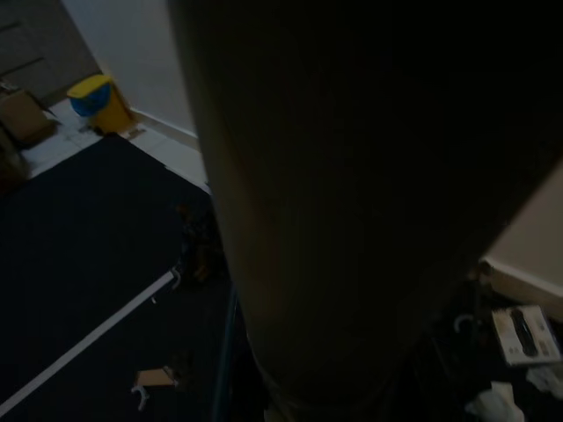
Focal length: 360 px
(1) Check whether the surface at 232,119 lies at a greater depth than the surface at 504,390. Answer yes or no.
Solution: No.
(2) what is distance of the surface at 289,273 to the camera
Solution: Roughly 2.0 in from the viewpoint.
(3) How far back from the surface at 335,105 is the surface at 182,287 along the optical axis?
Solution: It's 39.5 in farther away.
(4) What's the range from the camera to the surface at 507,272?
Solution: That's 30.3 in.
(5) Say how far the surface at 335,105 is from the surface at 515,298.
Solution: approx 36.7 in
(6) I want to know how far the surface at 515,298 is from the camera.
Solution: The depth is 30.9 in.
